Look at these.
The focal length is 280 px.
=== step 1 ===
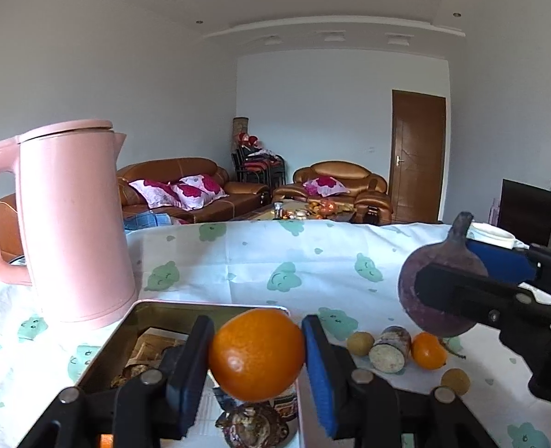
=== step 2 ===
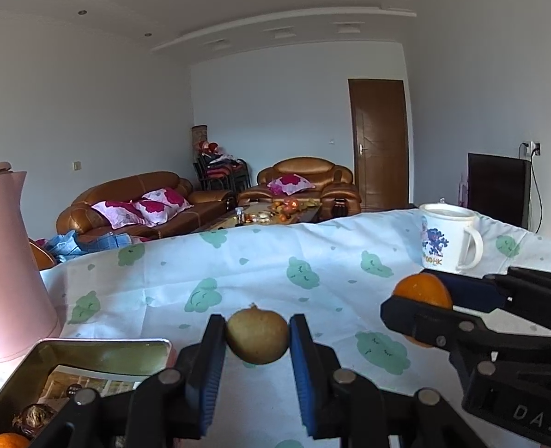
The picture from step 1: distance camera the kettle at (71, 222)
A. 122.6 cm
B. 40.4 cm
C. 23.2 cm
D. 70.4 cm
C

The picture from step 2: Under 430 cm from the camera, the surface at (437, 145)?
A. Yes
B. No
A

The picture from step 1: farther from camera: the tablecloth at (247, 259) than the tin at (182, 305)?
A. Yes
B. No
A

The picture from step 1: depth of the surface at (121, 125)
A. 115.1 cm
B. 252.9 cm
B

